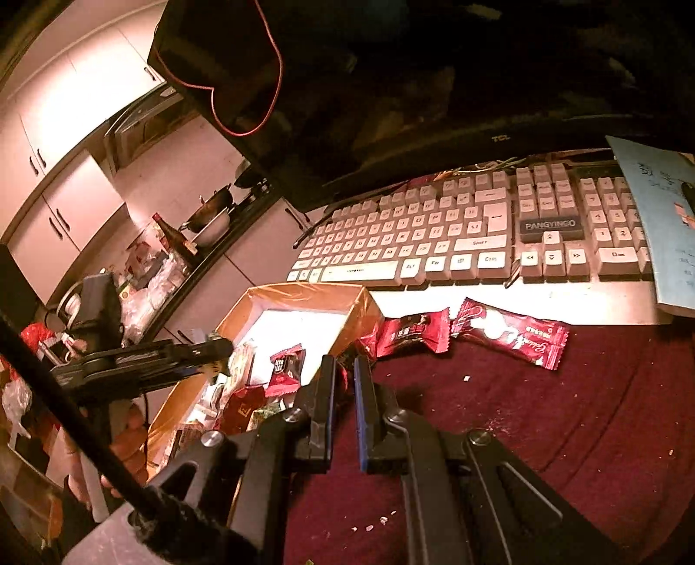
Question: How far does the crinkled red foil candy seen at column 368, row 342 lie from the point of view of this shot?
a: 20.9 cm
b: 12.7 cm
Answer: a

Question: What distance is the maroon cloth seen at column 543, row 434 from the camera at?
a: 14.3 cm
b: 9.8 cm
Answer: b

Question: Need depth of the dark monitor seen at column 433, row 108 from the camera.
a: 20.7 cm
b: 11.8 cm
c: 63.0 cm
d: 36.1 cm
Answer: a

Question: Relative to the white keyboard seen at column 433, row 235, how far back does the bottle seen at column 173, row 237 sit?
a: 61.9 cm
b: 33.8 cm
Answer: a

Question: what depth is the surface at column 556, row 419 at
a: 9.8 cm
b: 14.0 cm
Answer: a

Question: Depth estimate for the surface at column 411, row 380, please.
a: 11.7 cm
b: 26.5 cm
c: 7.8 cm
d: 17.6 cm
Answer: d

Question: Let me know the depth of the surface at column 282, row 119.
a: 16.0 cm
b: 96.3 cm
c: 52.9 cm
d: 29.1 cm
Answer: d

